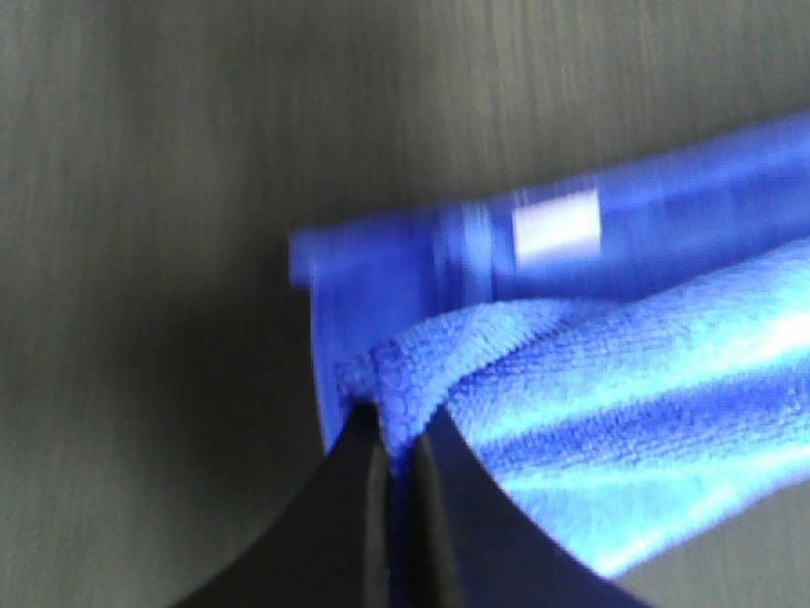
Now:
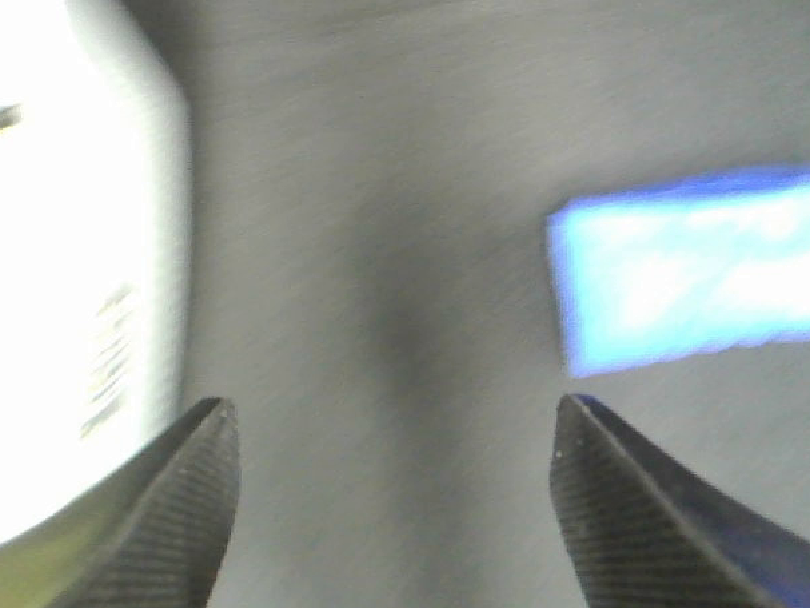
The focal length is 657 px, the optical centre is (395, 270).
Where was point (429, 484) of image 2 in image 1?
out of view
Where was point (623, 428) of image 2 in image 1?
on the gripper
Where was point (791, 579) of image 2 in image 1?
on the gripper
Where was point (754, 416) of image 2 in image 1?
out of view
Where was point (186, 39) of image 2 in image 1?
out of view
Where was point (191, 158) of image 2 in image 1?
out of view
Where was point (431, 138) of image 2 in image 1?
[369, 2]
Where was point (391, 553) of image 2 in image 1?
out of view
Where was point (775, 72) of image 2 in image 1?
out of view
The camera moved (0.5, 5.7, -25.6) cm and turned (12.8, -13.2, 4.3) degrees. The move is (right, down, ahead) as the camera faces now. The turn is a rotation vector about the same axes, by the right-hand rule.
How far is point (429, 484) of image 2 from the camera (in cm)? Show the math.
Same point in image 1: out of view, so can't triangulate
Depth ≈ 40.5 cm
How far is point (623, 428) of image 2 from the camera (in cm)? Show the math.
Same point in image 1: it moves with the camera, so can't triangulate
Depth ≈ 10.3 cm
